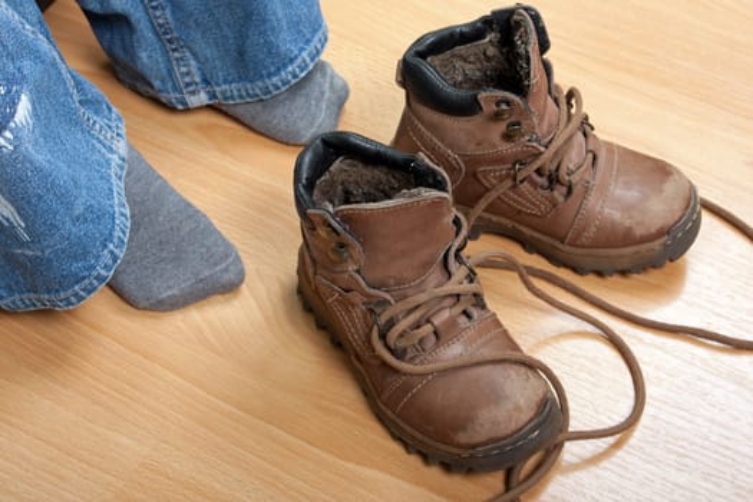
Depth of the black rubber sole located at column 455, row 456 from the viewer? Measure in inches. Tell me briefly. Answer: 29.2 inches, roughly.
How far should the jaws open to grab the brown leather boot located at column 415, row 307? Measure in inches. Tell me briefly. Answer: Something like 3.3 inches.
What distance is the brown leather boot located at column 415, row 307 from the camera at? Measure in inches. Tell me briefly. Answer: Roughly 29.6 inches from the viewpoint.
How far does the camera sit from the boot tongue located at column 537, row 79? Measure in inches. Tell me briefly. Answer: The boot tongue located at column 537, row 79 sits about 30.3 inches away.
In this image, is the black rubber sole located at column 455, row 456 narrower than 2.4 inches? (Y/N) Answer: N
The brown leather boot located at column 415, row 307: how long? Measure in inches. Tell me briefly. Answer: I'd say 8.5 inches.
